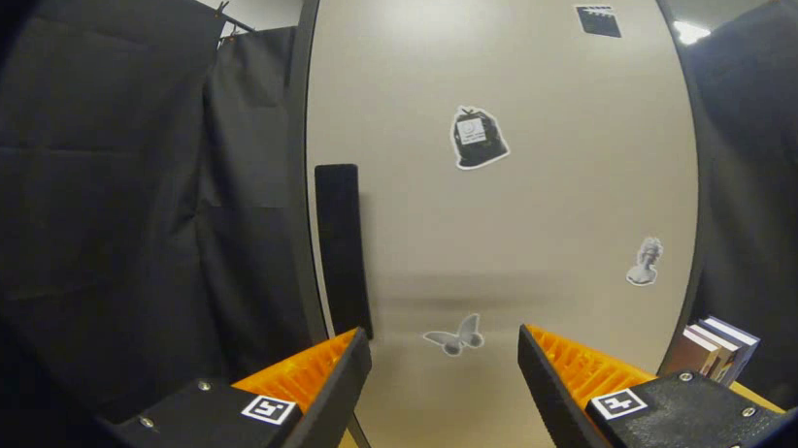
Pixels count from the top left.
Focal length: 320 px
Quick check: width of the dark bag-shaped sticker seen at [480, 138]? -> I'd put it at 3.8cm.
Find the depth of the dark vertical handle seen at [340, 247]. -> The camera is 22.7cm from the dark vertical handle seen at [340, 247].
What is the true 3D distance from the dark bag-shaped sticker seen at [480, 138] to the cabinet door seen at [496, 77]? -> ~6.0cm
